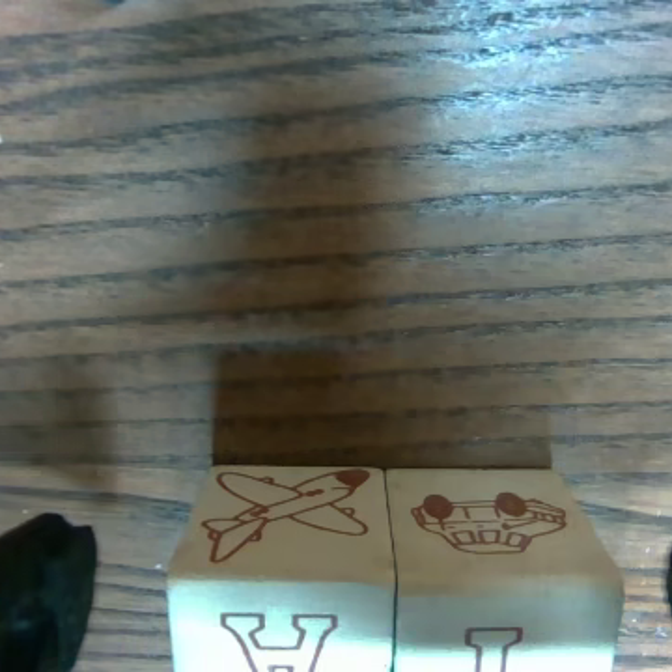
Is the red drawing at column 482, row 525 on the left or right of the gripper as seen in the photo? From what I can see, right.
